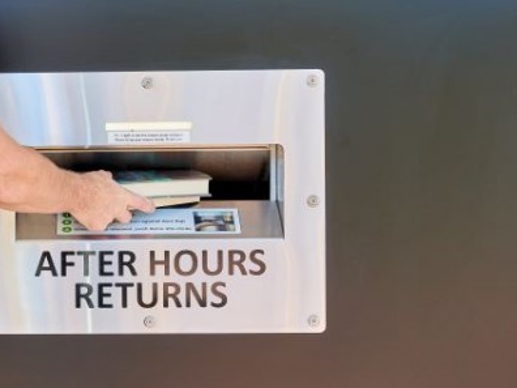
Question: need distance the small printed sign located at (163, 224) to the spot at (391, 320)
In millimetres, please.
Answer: roughly 421mm

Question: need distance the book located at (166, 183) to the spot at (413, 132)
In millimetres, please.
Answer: roughly 428mm

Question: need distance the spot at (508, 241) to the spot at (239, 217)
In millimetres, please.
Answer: roughly 456mm

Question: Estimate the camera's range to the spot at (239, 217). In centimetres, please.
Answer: roughly 211.4cm

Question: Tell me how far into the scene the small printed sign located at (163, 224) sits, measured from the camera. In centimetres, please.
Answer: roughly 210.6cm

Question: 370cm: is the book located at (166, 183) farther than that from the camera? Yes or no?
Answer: no

